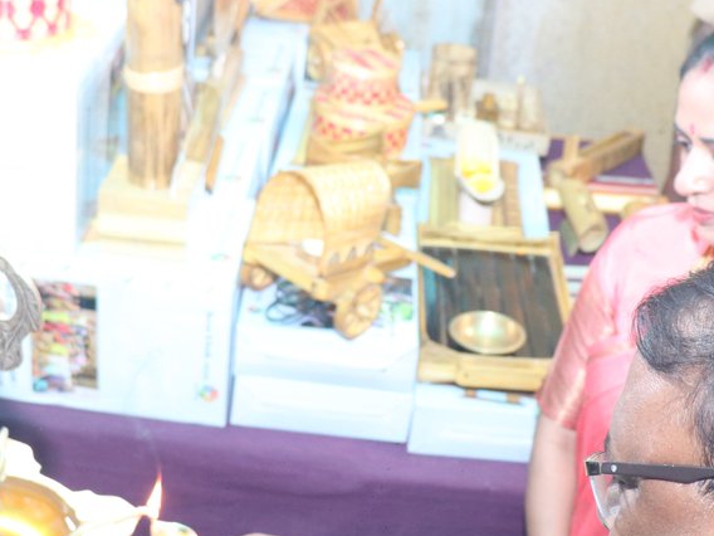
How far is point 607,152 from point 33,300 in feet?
8.80

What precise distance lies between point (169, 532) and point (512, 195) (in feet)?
6.73

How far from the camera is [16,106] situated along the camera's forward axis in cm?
215

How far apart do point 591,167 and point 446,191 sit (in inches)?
24.7

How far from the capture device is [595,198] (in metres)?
3.48

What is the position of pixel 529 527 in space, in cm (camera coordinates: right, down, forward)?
(32, 49, 224)

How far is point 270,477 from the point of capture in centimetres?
239

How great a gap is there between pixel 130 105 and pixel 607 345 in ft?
3.49

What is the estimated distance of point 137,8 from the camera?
2319 millimetres

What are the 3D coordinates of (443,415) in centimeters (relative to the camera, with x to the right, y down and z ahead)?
(17, 30, 240)

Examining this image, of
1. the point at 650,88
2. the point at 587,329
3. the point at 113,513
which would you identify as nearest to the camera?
the point at 113,513

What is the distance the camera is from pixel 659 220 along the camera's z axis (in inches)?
86.0

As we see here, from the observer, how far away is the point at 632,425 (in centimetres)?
106

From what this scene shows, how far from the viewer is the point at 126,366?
2.36 m

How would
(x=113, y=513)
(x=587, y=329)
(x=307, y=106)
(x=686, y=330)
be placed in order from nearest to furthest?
(x=686, y=330), (x=113, y=513), (x=587, y=329), (x=307, y=106)

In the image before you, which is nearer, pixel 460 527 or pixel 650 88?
pixel 460 527

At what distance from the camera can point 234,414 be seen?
7.98ft

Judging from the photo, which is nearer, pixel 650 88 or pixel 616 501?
pixel 616 501

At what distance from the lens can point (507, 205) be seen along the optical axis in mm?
3138

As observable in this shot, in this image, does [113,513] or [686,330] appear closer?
[686,330]

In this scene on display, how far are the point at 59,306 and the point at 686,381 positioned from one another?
1.56 m

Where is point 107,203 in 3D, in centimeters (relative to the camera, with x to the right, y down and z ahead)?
(-51, -13, 241)

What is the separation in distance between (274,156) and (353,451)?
42.0 inches
